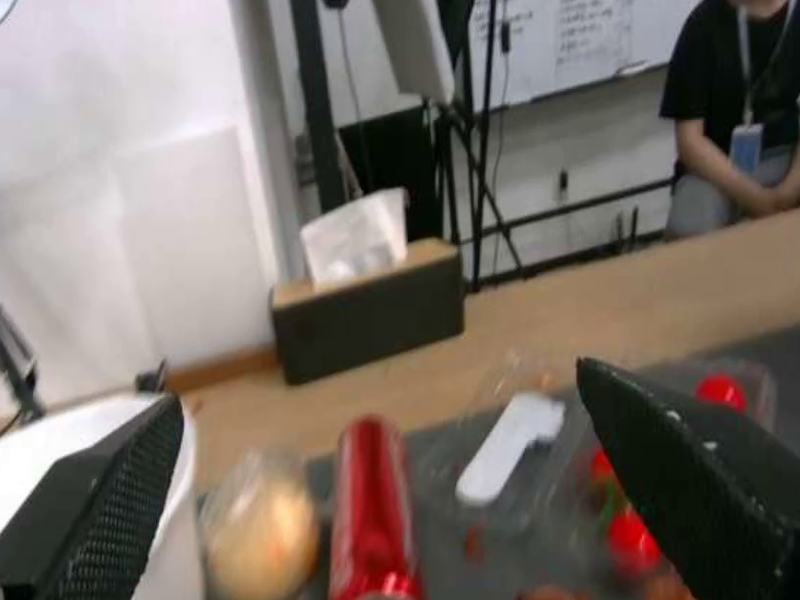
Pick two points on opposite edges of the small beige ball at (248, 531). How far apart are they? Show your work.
Actual size ≈ 7.7 cm
Opposite edges: (201, 539), (317, 521)
Apparent size = √((317 − 201)² + (539 − 521)²) = 117 px
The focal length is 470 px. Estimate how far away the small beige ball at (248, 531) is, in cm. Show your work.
Depth = focal length × actual size ÷ apparent size = 470 × 7.7 ÷ 117 = 30.9 cm
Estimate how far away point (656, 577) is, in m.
0.24
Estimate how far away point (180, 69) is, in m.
0.54
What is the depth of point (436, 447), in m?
0.40
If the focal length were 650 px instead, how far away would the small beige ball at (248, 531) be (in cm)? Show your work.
Depth = focal length × actual size ÷ apparent size = 650 × 7.7 ÷ 117 = 42.8 cm
